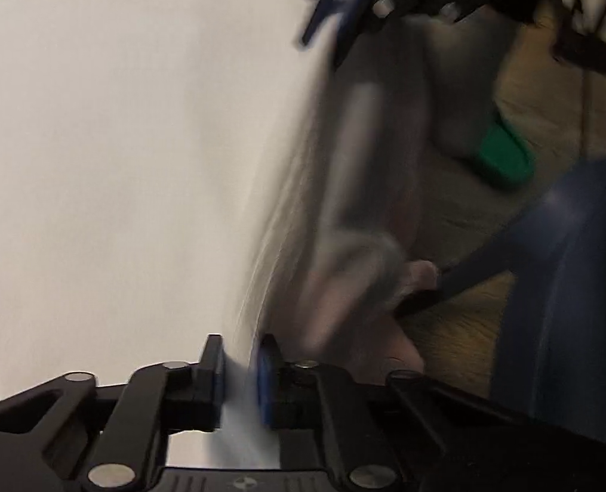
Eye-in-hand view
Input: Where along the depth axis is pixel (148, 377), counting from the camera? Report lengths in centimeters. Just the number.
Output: 9
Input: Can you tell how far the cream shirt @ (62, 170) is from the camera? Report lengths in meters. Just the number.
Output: 0.20
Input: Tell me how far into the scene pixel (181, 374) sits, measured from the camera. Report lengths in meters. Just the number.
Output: 0.10
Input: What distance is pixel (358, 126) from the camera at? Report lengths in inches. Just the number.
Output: 7
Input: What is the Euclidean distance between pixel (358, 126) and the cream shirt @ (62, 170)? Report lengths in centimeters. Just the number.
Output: 15
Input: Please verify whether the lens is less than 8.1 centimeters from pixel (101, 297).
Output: no
